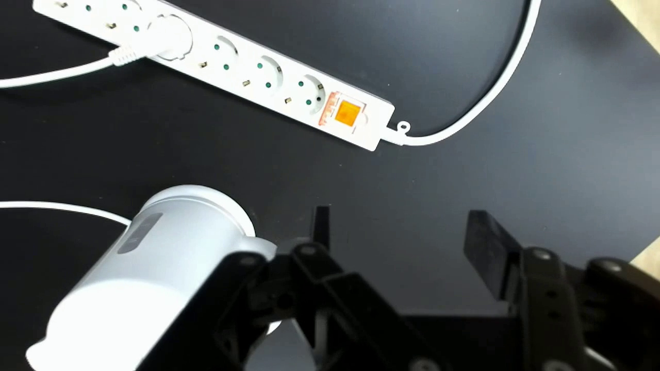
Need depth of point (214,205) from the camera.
Roughly 40.6 centimeters.
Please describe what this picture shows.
The picture shows a multi-socket extension lead and a light-coloured, rounded appliance with a cable lying on a plain surface, with the dark jaws of a gripper in the foreground.
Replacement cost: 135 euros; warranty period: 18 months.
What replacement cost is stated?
The stated replacement cost is 135 euros.
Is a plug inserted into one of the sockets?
Yes, one is.
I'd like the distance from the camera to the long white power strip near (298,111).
Roughly 36.2 centimeters.
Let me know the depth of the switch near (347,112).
Roughly 36.0 centimeters.
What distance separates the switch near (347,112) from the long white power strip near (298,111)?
Roughly 4.7 centimeters.
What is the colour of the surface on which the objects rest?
Black or very dark grey.
